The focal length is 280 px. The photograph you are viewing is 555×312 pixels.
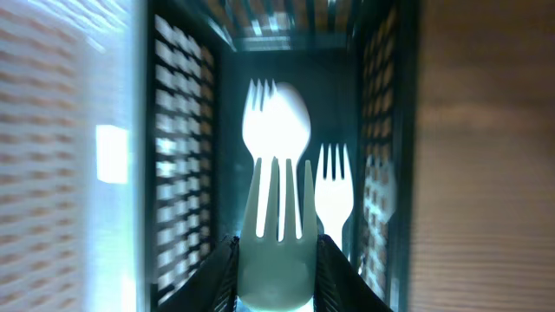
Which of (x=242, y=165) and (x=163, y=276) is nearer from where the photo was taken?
(x=163, y=276)

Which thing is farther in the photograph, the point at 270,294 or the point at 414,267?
the point at 414,267

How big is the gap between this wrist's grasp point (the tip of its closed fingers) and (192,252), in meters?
0.104

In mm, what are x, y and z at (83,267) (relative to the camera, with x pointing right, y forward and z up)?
(-164, 238, -96)

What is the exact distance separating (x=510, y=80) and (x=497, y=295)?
0.474ft

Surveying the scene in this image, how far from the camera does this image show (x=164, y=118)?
146 millimetres

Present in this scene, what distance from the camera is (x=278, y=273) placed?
0.085 metres

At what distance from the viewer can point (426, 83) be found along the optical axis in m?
0.191

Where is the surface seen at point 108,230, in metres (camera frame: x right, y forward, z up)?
(-0.142, 0.238, -0.065)

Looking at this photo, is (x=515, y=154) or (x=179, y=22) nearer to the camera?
(x=179, y=22)

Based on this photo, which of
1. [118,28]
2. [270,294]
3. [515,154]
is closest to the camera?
[270,294]

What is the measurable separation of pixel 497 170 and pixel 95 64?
312 mm

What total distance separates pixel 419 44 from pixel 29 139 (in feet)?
0.904

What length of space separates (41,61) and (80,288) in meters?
0.182

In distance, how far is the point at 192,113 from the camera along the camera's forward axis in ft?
0.574

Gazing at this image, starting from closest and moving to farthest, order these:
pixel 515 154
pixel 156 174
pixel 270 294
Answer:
1. pixel 270 294
2. pixel 156 174
3. pixel 515 154

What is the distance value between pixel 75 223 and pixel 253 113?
6.79 inches

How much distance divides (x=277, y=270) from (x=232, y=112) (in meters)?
0.147

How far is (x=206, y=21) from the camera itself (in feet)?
0.589

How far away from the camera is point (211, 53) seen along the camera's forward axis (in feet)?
0.649

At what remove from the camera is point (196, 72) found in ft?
0.587

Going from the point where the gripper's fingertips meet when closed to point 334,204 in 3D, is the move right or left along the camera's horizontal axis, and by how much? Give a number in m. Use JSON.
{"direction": "right", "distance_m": 0.042}

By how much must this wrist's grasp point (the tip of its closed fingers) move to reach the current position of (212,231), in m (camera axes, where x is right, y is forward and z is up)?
(-0.046, 0.113, -0.022)

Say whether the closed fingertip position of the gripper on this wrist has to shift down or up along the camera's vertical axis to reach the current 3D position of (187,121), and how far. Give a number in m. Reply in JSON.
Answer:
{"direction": "up", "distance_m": 0.055}

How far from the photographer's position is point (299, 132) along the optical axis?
0.203 meters

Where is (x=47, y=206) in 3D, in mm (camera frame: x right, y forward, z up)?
(-168, 206, -38)

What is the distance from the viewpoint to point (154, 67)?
139 mm
